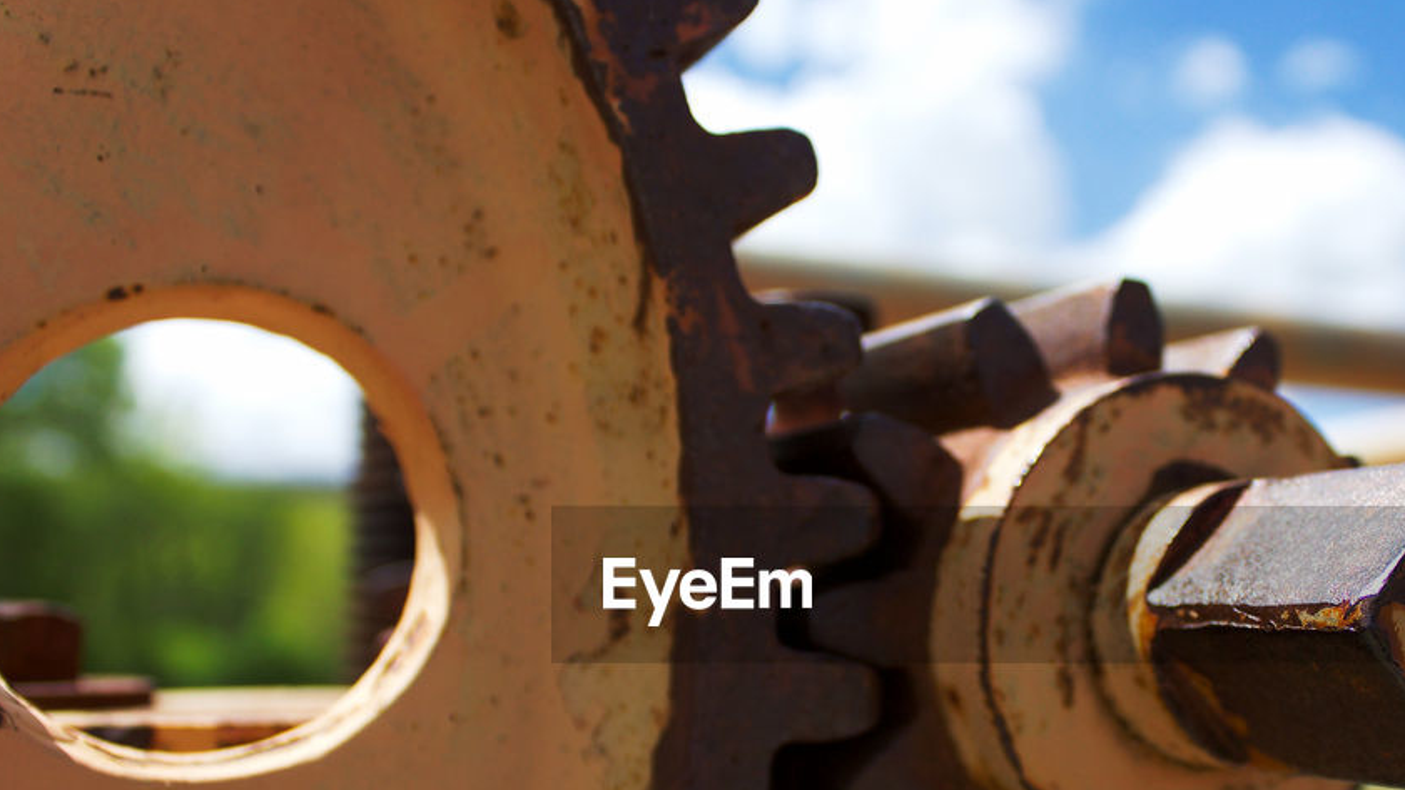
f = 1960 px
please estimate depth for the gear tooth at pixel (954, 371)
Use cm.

That's 42.7 cm.

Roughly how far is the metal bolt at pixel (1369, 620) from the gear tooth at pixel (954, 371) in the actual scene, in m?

The distance is about 0.135 m.

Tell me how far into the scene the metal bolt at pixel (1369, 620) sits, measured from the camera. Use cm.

Roughly 32.0 cm.

